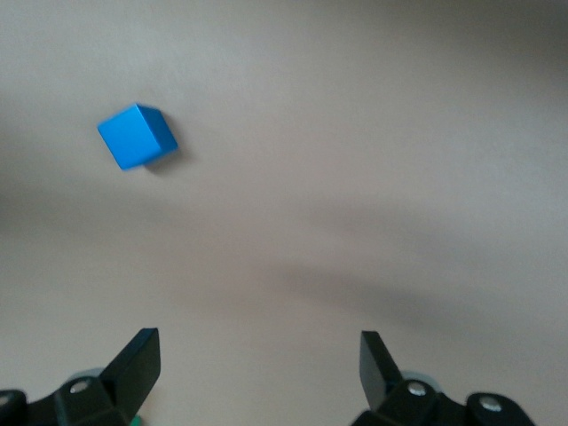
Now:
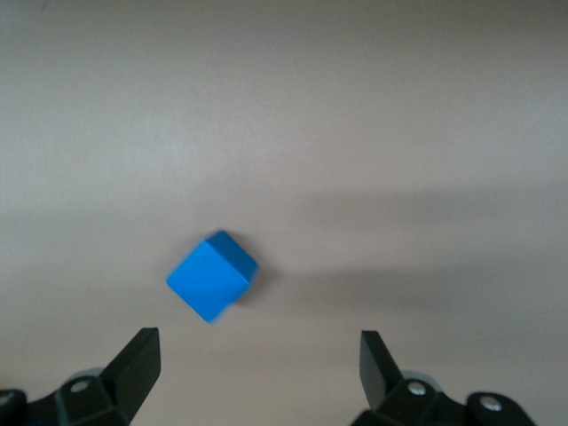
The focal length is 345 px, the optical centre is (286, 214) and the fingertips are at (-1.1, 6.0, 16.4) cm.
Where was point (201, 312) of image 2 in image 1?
[117, 159]
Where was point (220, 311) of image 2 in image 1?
[132, 163]
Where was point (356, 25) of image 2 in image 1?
out of view
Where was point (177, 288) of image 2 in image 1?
[104, 135]
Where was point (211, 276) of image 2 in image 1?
[133, 134]
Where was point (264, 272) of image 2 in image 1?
[180, 152]
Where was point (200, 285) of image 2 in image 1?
[122, 137]
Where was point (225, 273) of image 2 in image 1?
[145, 137]
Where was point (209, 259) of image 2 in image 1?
[135, 121]
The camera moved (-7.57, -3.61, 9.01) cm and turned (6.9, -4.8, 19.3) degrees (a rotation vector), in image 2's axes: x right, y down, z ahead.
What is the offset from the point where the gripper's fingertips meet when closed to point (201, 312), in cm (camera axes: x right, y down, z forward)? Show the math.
Same point in image 1: (117, 159)
Lens distortion: small
With the camera's turn undone = (117, 159) rotated by (-6.9, 4.8, -19.3) degrees = (150, 253)
Shift in y = 253 − 312 = -59 px
Pixels from centre = 253 − 214 = 39 px
Depth = (focal length × move down − pixels from centre × move ahead) ÷ shift = (345 × (-3.61) − 39 × 9.01) ÷ (-59) = (-1245.45 − 351.39) ÷ (-59) = -1596.84 ÷ (-59) = 27.1 cm
Right of the camera = (x − centre x) × depth ÷ focal length = (201 − 286) × 27.1 ÷ 345 = -6.7 cm
Down from the camera = (y − centre y) × depth ÷ focal length = (312 − 214) × 27.1 ÷ 345 = 7.7 cm
From the fingertips = (right, down, depth) − fingertips = (-6.7, 7.7, 27.1) − (-1.1, 6.0, 16.4) = (-5.6, 1.7, 10.7) cm
Between the fingers? no
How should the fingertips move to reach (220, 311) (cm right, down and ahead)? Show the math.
Same point in image 1: (132, 163)
Lens distortion: small
With the camera's turn undone = (132, 163) rotated by (-6.9, 4.8, -19.3) degrees = (164, 252)
Shift in y = 252 − 311 = -59 px
Pixels from centre = 252 − 214 = 38 px
Depth = (focal length × move down − pixels from centre × move ahead) ÷ shift = (345 × (-3.61) − 38 × 9.01) ÷ (-59) = (-1245.45 − 342.38) ÷ (-59) = -1587.83 ÷ (-59) = 26.9 cm
Right of the camera = (x − centre x) × depth ÷ focal length = (220 − 286) × 26.9 ÷ 345 = -5.1 cm
Down from the camera = (y − centre y) × depth ÷ focal length = (311 − 214) × 26.9 ÷ 345 = 7.6 cm
From the fingertips = (right, down, depth) − fingertips = (-5.1, 7.6, 26.9) − (-1.1, 6.0, 16.4) = (-4.0, 1.6, 10.5) cm
Between the fingers? no
